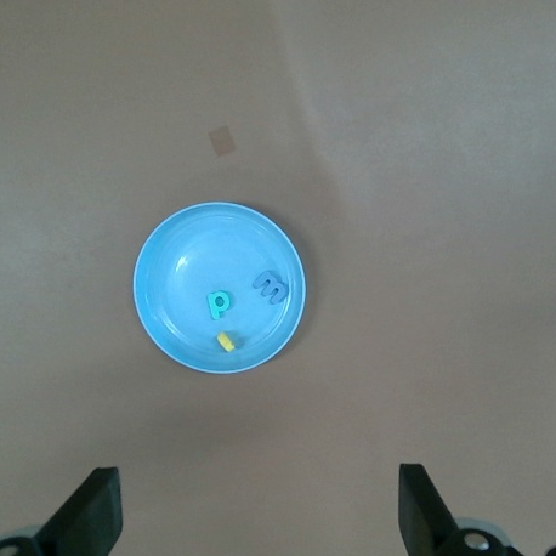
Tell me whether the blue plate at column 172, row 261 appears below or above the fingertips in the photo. above
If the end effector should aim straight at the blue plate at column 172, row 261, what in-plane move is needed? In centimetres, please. 13.0 left, 6.9 up
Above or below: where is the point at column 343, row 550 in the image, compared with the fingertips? below
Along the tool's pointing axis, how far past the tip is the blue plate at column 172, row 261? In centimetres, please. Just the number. 39.6
